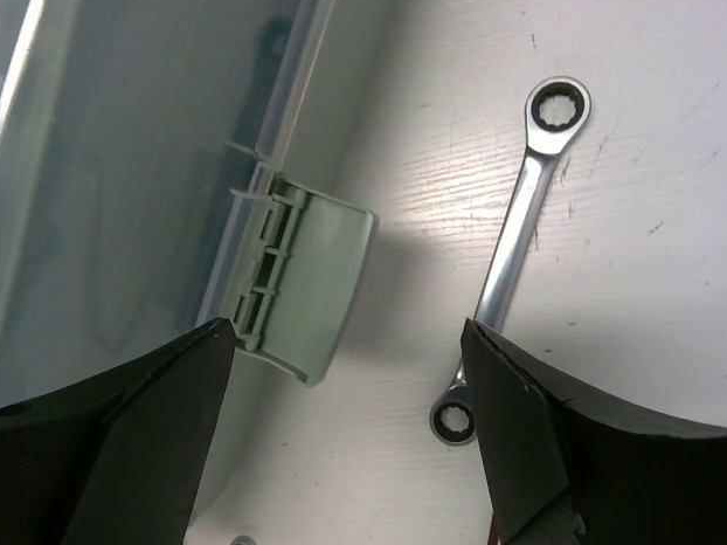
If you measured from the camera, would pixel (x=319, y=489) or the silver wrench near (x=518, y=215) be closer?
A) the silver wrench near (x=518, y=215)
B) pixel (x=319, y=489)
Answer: A
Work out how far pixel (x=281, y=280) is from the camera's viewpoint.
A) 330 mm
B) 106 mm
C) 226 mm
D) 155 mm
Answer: C
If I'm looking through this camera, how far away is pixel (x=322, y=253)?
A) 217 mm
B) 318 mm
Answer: A
